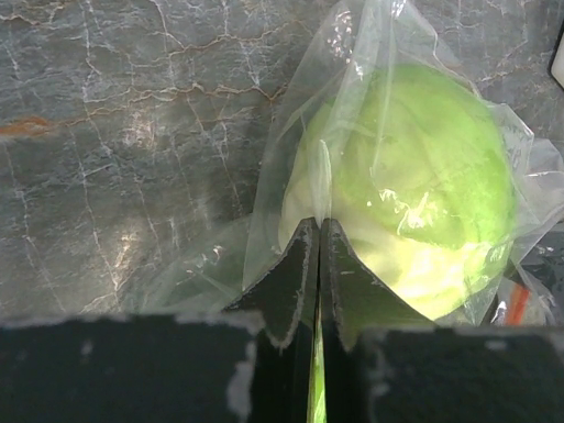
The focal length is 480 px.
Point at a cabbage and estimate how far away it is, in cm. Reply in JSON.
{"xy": [401, 166], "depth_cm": 15.1}
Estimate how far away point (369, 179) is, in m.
0.149
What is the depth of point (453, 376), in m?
0.031
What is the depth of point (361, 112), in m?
0.159
